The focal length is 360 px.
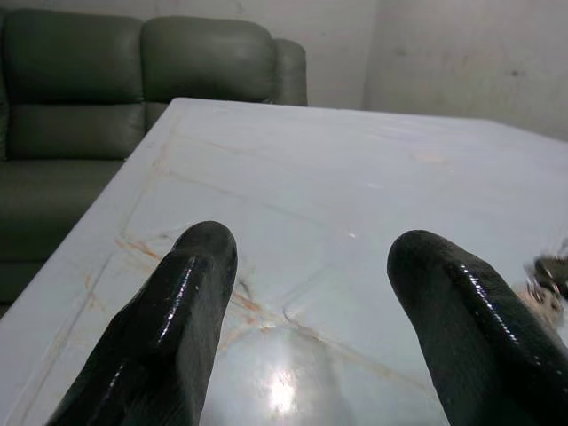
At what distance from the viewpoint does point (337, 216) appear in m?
0.31

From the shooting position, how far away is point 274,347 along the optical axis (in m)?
0.17

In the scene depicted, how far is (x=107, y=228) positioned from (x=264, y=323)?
14.5cm

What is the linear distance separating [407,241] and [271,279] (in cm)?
13.8

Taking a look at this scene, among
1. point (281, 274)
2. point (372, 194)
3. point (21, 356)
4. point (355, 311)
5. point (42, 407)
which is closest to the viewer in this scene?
point (42, 407)

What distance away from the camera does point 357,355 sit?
0.17 metres

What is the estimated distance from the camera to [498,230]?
311 millimetres

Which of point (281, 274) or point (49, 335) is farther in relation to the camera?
point (281, 274)

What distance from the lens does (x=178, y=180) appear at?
35.9 cm

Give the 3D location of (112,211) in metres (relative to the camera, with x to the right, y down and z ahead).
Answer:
(-0.138, 0.000, 0.285)

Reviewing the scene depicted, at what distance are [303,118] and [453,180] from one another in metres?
0.37

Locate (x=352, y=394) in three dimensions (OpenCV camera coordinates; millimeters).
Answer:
(28, 78, 153)

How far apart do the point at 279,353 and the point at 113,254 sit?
0.13 metres

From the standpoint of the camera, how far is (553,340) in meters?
0.06

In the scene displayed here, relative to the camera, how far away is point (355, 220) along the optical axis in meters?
0.31

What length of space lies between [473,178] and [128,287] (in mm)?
408

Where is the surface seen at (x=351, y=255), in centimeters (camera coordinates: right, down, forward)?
(4.6, 3.1, 25.6)

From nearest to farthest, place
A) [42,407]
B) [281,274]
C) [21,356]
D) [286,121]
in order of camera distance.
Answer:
[42,407] → [21,356] → [281,274] → [286,121]

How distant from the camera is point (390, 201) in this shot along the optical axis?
35.4cm

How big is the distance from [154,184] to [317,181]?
16.4 cm

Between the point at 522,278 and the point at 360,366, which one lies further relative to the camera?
the point at 522,278

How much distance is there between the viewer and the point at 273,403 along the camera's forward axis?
0.482 ft
